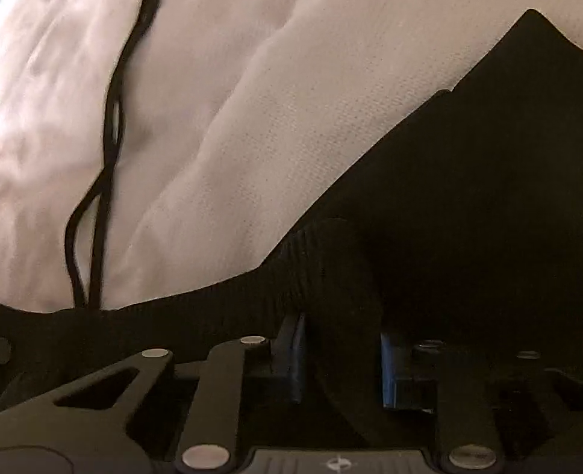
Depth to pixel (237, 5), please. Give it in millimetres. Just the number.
259
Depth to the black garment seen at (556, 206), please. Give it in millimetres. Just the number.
126
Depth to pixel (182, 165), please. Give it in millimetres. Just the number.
259
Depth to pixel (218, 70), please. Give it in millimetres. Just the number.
257
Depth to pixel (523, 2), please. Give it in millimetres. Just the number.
167
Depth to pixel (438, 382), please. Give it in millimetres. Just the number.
77
